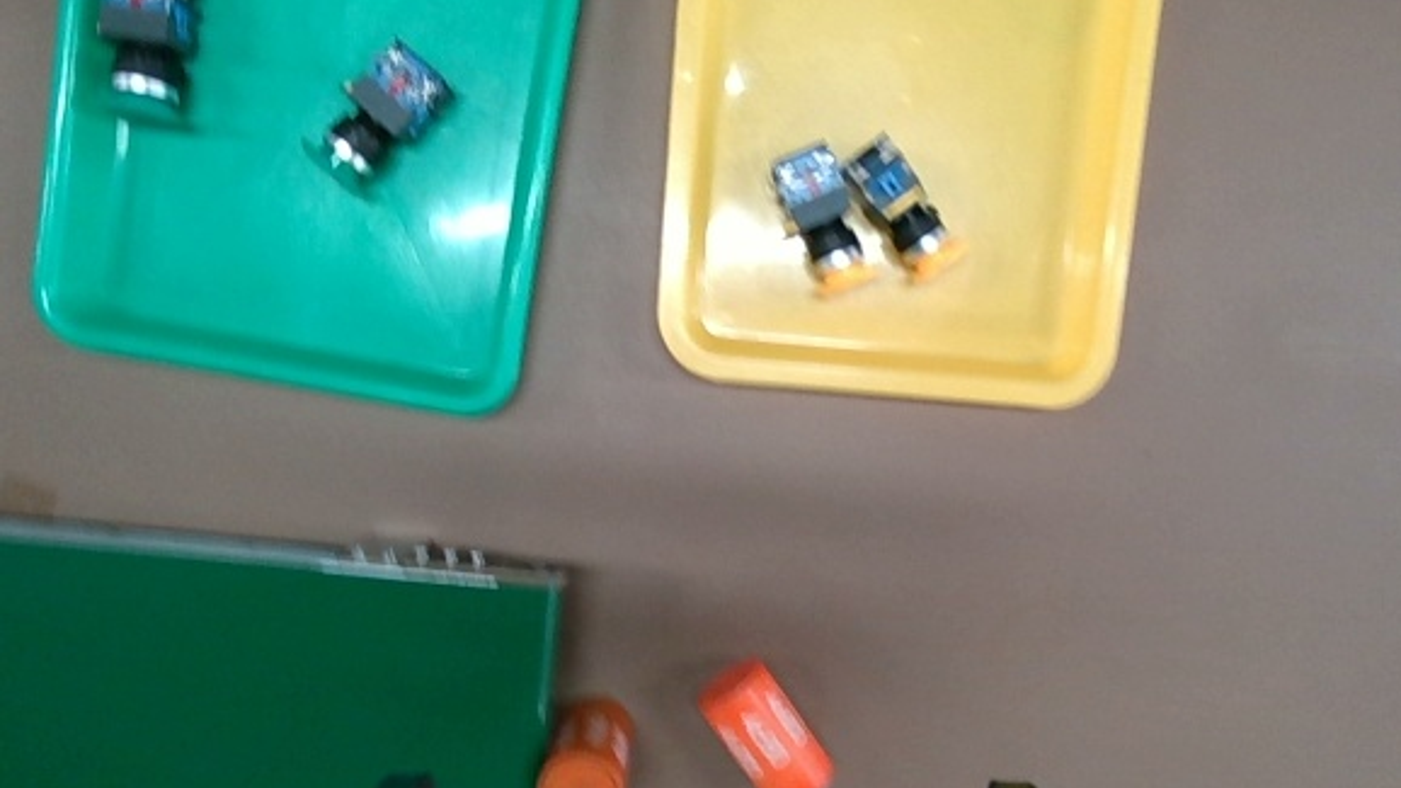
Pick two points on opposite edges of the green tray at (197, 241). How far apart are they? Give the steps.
Actual size ~ 25.6 cm
Edges: (57, 77), (554, 148)
Apparent size = sqrt((554 - 57)**2 + (148 - 77)**2) = 502 px
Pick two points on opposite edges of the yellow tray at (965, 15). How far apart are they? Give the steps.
Actual size ~ 26.9 cm
Edges: (671, 112), (1143, 144)
Apparent size = sqrt((1143 - 671)**2 + (144 - 112)**2) = 473 px
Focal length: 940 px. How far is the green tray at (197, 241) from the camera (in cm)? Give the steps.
Depth = focal length * actual size / apparent size = 940 * 25.6 / 502 = 47.9 cm
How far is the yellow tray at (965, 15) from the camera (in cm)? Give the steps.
Depth = focal length * actual size / apparent size = 940 * 26.9 / 473 = 53.5 cm
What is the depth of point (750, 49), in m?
0.529
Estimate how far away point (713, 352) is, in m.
0.535
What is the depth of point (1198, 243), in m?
0.568
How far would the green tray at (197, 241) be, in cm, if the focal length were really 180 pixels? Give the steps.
Depth = focal length * actual size / apparent size = 180 * 25.6 / 502 = 9.2 cm
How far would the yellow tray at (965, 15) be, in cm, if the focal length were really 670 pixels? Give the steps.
Depth = focal length * actual size / apparent size = 670 * 26.9 / 473 = 38.1 cm
